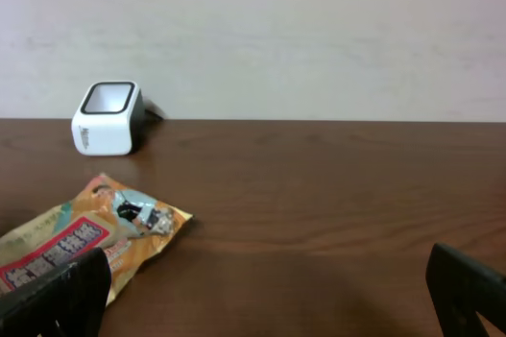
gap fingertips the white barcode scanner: 44 centimetres.
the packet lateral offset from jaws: Left 15 centimetres.
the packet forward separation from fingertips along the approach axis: 18 centimetres.
